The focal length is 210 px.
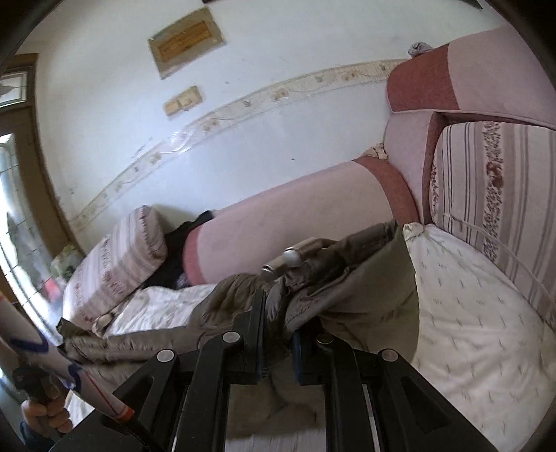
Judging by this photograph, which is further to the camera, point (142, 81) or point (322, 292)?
point (142, 81)

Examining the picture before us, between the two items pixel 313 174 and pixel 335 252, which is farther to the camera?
pixel 313 174

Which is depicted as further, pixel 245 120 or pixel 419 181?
pixel 245 120

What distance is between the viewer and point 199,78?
663 millimetres

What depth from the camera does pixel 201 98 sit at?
0.706 meters

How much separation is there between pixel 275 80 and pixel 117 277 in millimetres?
1006

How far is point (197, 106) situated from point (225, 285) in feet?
2.395

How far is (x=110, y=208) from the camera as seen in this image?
93.2cm

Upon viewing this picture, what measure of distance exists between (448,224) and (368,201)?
0.852ft

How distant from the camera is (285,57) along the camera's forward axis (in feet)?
2.029

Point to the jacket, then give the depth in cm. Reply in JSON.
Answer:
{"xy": [365, 288], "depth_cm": 8.1}

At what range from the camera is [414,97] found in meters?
0.483

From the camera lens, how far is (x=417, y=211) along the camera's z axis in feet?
1.896

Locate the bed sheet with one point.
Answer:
[468,313]

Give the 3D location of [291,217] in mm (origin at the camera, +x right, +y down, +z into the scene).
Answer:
(52, -65, 636)

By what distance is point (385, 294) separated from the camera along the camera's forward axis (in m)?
0.084

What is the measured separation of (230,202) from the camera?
900 millimetres

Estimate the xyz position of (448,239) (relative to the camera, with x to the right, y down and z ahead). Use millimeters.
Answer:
(483, 0, 443)

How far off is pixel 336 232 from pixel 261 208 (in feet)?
0.847
